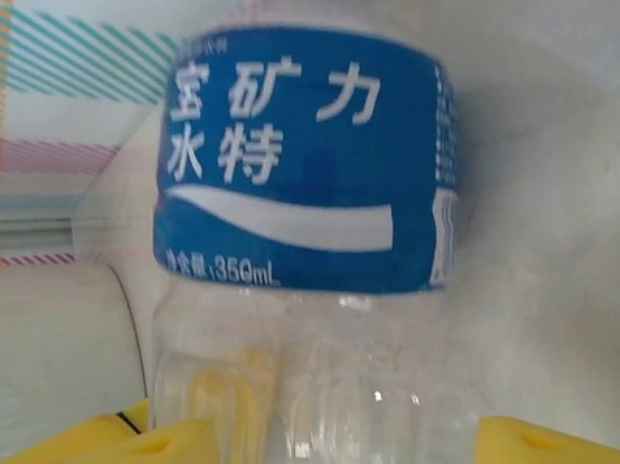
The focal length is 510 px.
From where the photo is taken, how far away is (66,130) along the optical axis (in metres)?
0.364

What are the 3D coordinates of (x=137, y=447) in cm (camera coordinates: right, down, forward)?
(-2.7, 3.3, 7.9)

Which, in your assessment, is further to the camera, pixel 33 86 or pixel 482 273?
pixel 33 86

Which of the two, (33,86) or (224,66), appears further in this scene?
(33,86)

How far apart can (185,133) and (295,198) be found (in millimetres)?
25

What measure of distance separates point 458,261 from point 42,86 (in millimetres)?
265

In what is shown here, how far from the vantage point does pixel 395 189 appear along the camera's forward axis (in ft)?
0.305

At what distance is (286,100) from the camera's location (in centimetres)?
9.1

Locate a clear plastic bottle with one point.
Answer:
[304, 160]

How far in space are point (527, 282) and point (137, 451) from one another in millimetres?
82

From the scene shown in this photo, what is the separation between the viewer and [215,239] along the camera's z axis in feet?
0.306

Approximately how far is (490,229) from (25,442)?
1.141ft

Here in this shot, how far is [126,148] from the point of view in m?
0.387

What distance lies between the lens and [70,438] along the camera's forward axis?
97mm

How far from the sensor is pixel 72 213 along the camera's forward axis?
24.87 inches

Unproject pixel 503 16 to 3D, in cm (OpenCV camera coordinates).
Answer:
(4.2, -4.6, 10.9)

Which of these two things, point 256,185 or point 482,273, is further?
point 482,273

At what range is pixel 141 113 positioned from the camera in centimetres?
34.7
